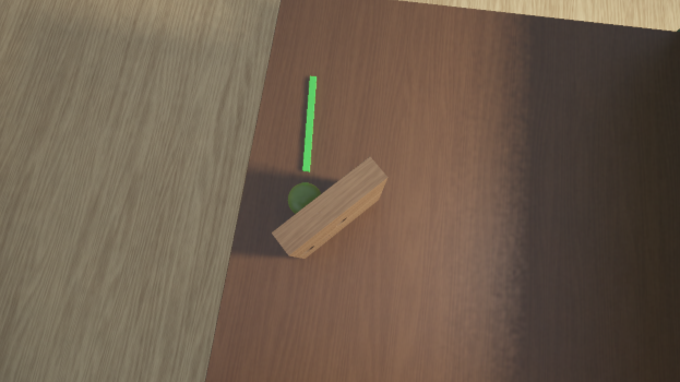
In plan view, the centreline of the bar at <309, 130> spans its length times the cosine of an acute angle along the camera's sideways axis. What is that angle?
87 degrees
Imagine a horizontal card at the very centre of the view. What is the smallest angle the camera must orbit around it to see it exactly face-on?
13 degrees
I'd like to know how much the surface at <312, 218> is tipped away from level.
0 degrees
